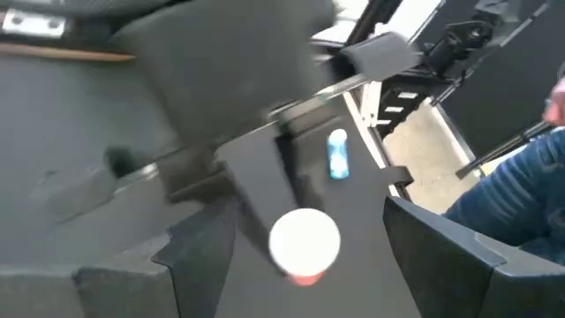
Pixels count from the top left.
- Is the white cap @ x=305, y=238 more than 4 centimeters wide, edge to edge?
1. Yes
2. No
- 2
- Which is at a greater distance from the camera, the pale blue-capped bottle or the white cap @ x=305, y=238?
1. the pale blue-capped bottle
2. the white cap
- 1
